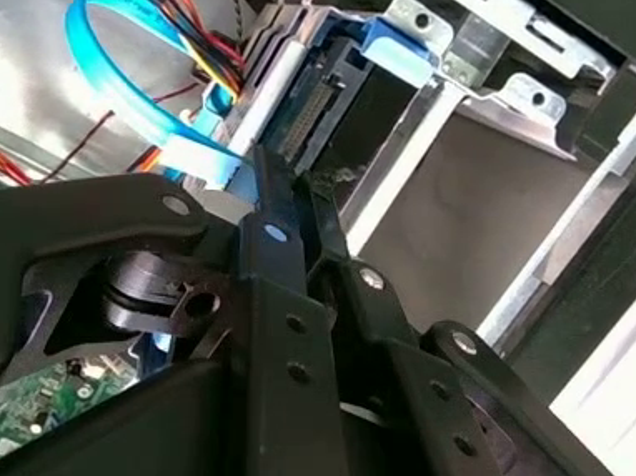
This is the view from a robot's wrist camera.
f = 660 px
Given the spot at x=628, y=10 and the spot at x=523, y=368, the farther one from the lens is the spot at x=523, y=368.
Looking through the camera, the spot at x=129, y=112 is about 0.142 meters away.
The spot at x=523, y=368 lies at a distance from the spot at x=458, y=160 of about 0.120 meters.
Comparing the spot at x=227, y=160 with the spot at x=220, y=95, the nearer to the camera is the spot at x=227, y=160.
For the spot at x=458, y=160 versus the spot at x=383, y=376, closer to the camera is the spot at x=383, y=376.
The vector from the spot at x=383, y=376 to the spot at x=220, y=95 has a length of 0.145 meters.
